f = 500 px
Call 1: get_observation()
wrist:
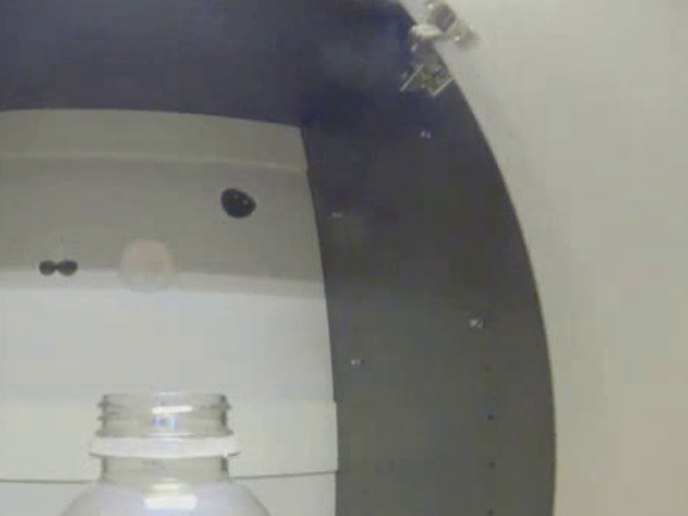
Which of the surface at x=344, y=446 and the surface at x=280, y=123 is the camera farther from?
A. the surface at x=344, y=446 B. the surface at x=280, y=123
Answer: B.
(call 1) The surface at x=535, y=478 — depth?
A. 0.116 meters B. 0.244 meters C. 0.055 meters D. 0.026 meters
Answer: B.
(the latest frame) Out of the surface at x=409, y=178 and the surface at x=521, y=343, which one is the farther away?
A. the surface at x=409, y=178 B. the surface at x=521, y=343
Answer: A.
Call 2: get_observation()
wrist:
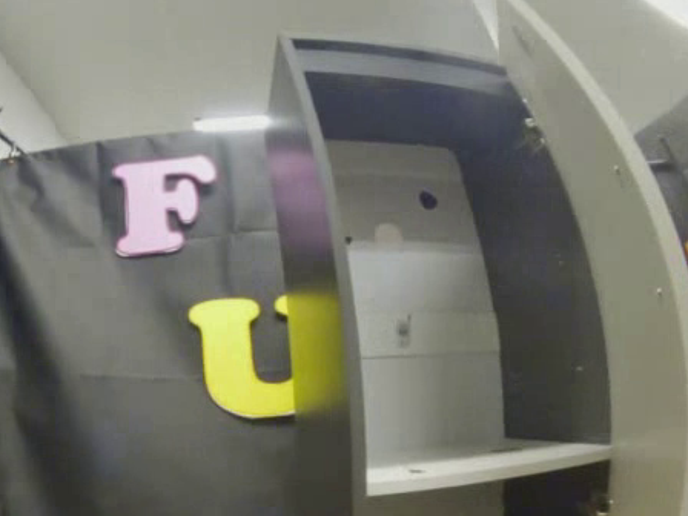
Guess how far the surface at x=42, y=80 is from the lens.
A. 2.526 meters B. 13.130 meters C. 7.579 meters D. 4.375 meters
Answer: A.
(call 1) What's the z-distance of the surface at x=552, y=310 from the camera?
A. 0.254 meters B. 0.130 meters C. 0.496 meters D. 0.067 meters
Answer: A.
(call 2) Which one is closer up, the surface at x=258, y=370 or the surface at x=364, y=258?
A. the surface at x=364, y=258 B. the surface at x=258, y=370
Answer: A.
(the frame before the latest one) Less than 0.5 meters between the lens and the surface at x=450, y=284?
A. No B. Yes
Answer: B.
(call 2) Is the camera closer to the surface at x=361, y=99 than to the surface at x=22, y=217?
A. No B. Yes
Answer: B.
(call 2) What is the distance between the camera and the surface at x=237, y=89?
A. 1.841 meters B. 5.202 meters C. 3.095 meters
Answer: C.
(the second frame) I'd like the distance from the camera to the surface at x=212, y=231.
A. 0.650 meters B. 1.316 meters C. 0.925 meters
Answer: B.
